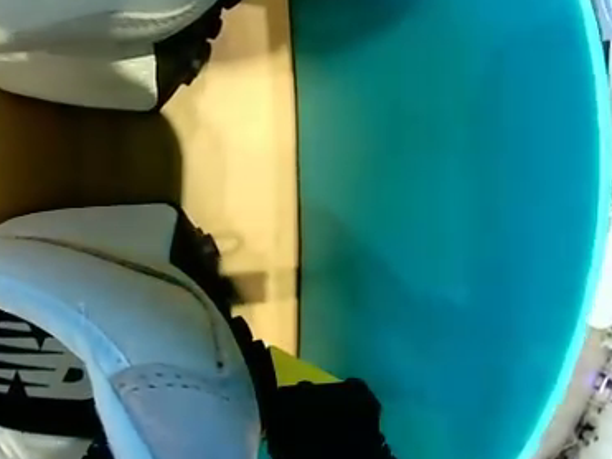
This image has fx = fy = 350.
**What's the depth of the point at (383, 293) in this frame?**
Approximately 12.2 cm.

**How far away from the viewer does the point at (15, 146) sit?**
Around 10.3 cm.

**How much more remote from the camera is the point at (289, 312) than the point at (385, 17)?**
7.7 cm.

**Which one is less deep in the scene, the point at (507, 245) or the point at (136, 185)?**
It looks like the point at (507, 245) is nearer.

